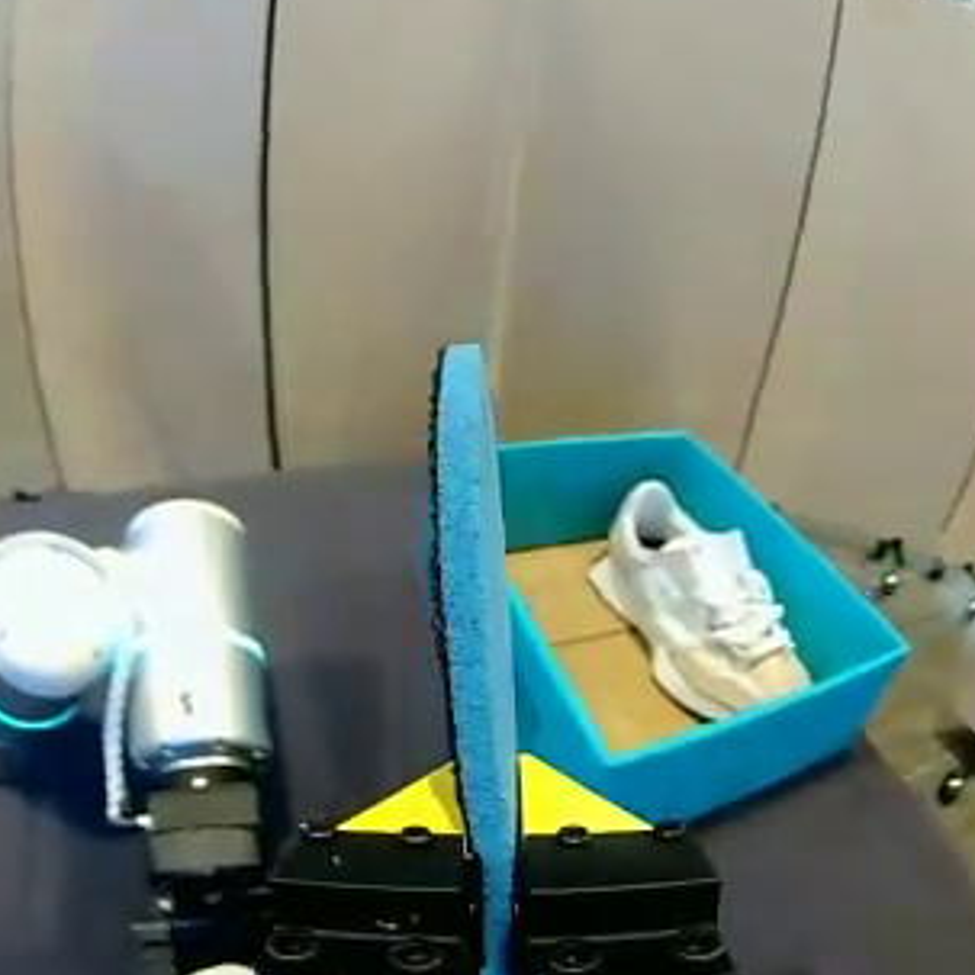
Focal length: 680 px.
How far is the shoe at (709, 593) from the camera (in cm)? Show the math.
Physical span ≈ 11.7 cm
Edge pixels: (646, 636), (750, 567)
Span in pixels = √((750 − 646)² + (636 − 567)²) = 125 px
Distance from the camera = focal length × physical span ÷ span in pixels = 680 × 11.7 ÷ 125 = 63.6 cm
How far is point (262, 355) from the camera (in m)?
1.527
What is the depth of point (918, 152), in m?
1.447
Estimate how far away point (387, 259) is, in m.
1.561
